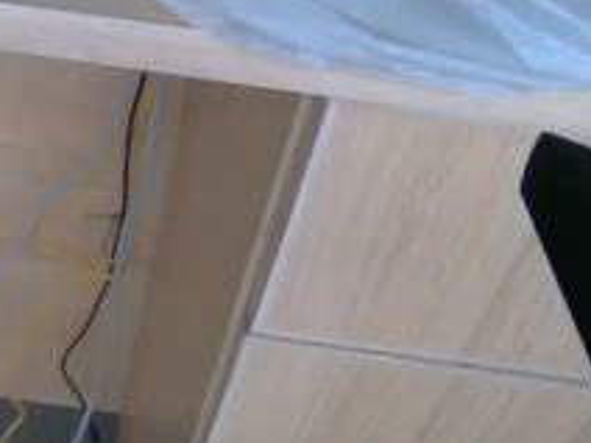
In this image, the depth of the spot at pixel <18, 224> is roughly 1046 mm.
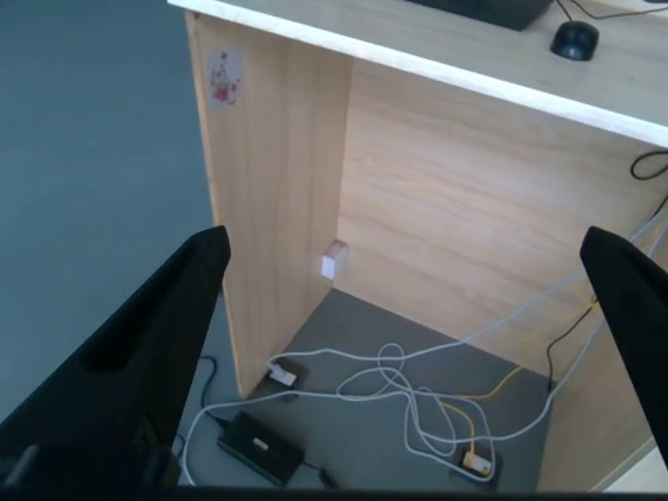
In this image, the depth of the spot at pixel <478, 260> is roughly 1203 mm.
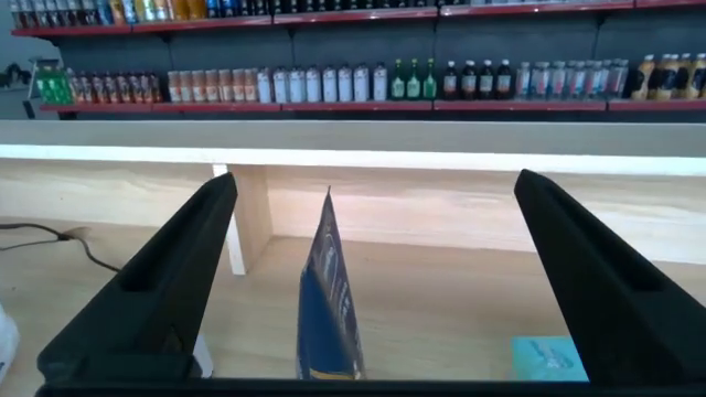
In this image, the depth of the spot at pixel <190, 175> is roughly 570 mm.
